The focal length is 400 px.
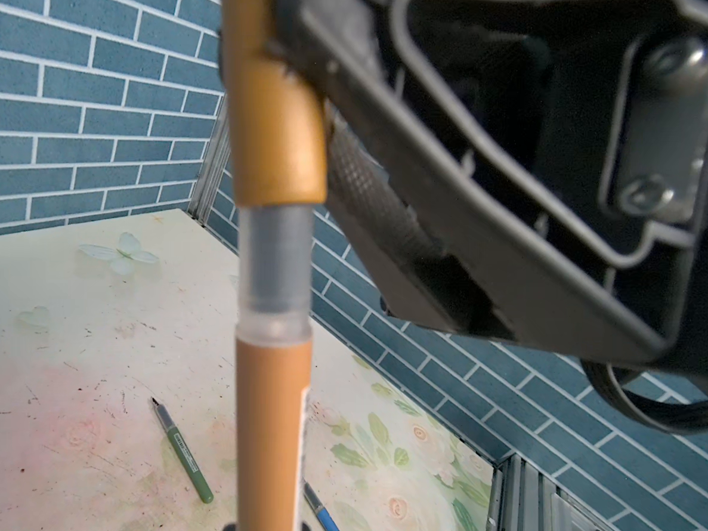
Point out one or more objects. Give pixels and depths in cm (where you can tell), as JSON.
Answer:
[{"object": "green pen", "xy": [184, 454], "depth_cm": 36.9}, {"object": "amber cap", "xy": [275, 133]}, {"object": "orange-brown pen", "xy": [272, 444]}]

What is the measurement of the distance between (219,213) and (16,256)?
41.8 cm

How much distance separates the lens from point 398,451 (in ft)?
1.86

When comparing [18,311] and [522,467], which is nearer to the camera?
[18,311]

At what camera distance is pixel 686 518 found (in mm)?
665

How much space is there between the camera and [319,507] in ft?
1.36

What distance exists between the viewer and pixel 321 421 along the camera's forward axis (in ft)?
1.73

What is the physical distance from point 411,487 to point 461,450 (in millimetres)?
156

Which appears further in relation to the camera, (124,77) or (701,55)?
(124,77)

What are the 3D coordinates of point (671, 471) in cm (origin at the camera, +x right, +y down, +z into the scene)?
(43.5, 27.5, 65.9)

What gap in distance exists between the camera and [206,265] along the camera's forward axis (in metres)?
0.67

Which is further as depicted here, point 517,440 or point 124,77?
point 517,440

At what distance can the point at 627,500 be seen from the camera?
68.6 centimetres

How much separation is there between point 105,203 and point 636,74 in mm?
698

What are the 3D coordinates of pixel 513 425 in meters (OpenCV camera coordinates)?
(0.254, 0.252, 0.720)

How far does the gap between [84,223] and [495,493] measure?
736 millimetres

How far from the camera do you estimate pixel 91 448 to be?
1.060 feet

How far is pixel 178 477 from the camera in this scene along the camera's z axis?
352 mm
